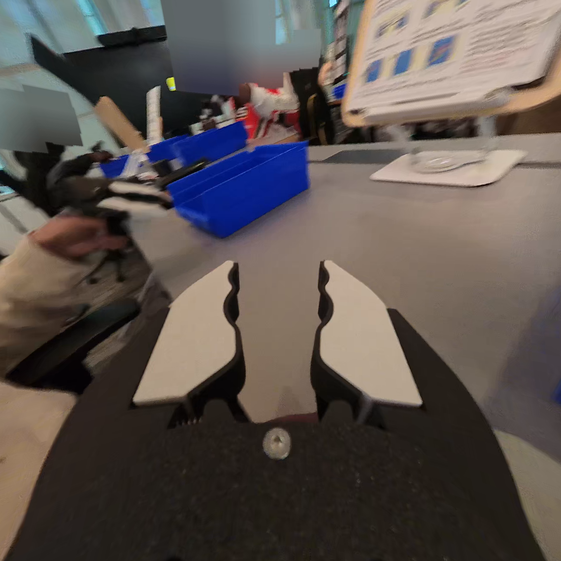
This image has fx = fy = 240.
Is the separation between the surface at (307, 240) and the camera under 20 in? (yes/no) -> yes
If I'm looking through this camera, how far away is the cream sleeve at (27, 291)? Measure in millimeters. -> 338 mm
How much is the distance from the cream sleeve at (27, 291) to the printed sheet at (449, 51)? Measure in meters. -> 0.700 m
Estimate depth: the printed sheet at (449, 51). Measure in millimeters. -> 341 mm
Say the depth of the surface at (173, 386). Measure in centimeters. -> 6.4 cm
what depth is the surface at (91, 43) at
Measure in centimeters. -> 352.4 cm
